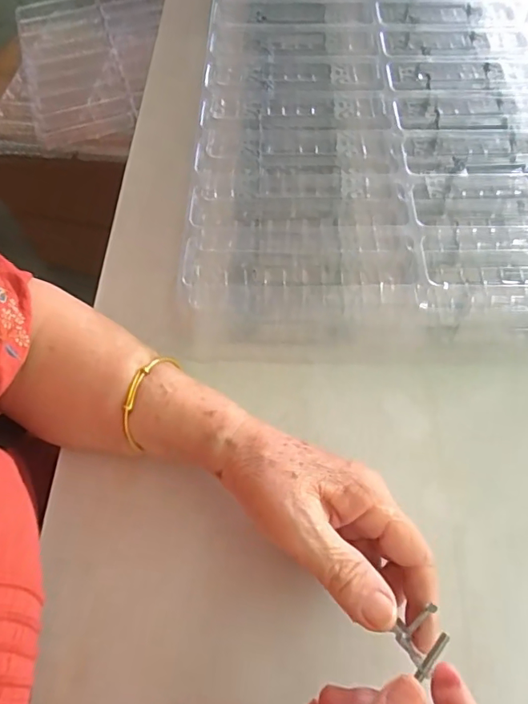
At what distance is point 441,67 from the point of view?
440 mm

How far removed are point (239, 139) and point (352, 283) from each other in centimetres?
16.9

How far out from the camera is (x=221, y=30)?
1.568 feet

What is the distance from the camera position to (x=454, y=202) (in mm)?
382

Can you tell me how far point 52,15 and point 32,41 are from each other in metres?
0.067

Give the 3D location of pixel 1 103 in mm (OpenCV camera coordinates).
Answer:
(-496, -476, 890)

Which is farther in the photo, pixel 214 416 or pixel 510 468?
pixel 510 468

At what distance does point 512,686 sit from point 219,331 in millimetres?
300

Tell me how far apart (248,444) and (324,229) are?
0.608 feet

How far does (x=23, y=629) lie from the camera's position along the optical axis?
0.765 ft

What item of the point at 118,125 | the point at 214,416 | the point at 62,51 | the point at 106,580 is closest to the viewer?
the point at 214,416

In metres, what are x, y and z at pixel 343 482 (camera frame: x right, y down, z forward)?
(0.045, 0.070, 0.278)

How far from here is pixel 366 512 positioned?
0.915 feet

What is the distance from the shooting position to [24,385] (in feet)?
1.135

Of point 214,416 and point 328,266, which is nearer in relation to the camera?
point 214,416

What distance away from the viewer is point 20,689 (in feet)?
0.764

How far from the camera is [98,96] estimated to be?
0.863 meters

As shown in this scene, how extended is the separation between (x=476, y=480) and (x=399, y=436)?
0.207 ft

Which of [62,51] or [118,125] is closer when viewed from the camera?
[118,125]

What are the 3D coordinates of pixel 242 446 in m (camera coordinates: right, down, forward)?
(-0.012, 0.054, 0.299)

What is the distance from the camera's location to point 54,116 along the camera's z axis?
2.736ft

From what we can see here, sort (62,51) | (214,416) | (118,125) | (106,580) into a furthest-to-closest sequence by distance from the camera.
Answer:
(62,51) → (118,125) → (106,580) → (214,416)

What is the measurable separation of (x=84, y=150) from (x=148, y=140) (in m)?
0.398
